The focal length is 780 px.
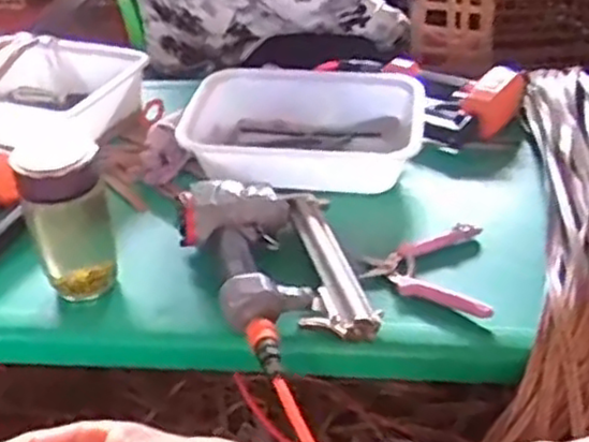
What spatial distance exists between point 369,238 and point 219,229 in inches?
8.19

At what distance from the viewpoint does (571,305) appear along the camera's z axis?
0.73 meters

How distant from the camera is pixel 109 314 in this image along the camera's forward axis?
2.588 feet

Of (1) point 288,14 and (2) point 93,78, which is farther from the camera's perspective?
(1) point 288,14

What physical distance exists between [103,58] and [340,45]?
0.53 metres

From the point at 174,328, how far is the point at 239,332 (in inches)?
3.08

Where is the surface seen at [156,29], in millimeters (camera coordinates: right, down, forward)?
(-270, -373, 1521)

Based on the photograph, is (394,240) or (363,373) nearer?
(363,373)

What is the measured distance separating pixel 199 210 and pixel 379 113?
1.182ft

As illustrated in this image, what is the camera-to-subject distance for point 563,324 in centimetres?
71.2

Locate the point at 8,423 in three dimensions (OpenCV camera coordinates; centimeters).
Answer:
(-48.1, 34.0, 130.6)

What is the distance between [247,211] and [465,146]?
36.7 centimetres

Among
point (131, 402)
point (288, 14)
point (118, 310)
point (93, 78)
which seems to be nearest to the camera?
point (118, 310)

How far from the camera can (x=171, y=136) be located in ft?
3.20

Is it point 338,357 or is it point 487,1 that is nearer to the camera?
point 338,357

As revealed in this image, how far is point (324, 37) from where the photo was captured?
57.88 inches

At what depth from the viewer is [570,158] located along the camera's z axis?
0.97 meters

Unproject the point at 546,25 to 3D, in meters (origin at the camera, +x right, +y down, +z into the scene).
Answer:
(0.851, -0.661, 2.622)

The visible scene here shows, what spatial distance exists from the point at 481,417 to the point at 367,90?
49.9cm

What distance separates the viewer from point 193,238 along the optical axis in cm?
82.4

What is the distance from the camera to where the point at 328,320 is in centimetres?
71.6

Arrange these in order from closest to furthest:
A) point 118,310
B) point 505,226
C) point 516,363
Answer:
point 516,363
point 118,310
point 505,226

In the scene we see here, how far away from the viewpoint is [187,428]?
1.28m
